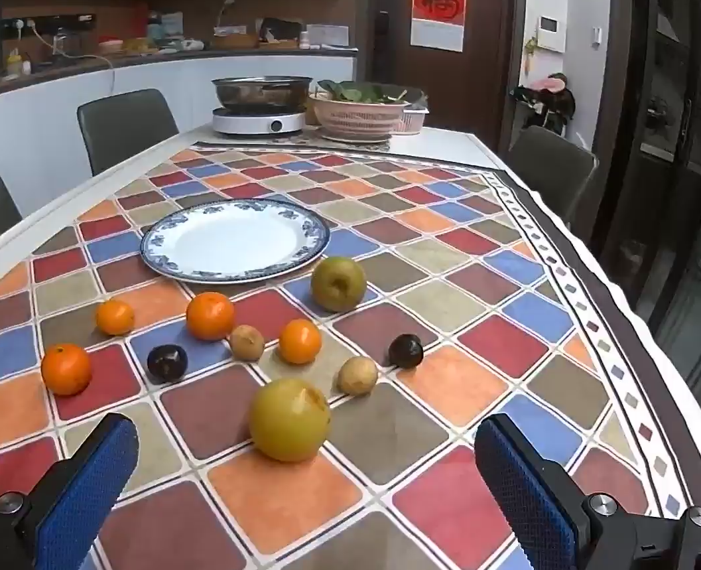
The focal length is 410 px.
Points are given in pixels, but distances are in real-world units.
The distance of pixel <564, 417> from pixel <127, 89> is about 1789 mm.
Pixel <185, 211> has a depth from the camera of 507 mm.
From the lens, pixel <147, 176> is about 674 mm away.
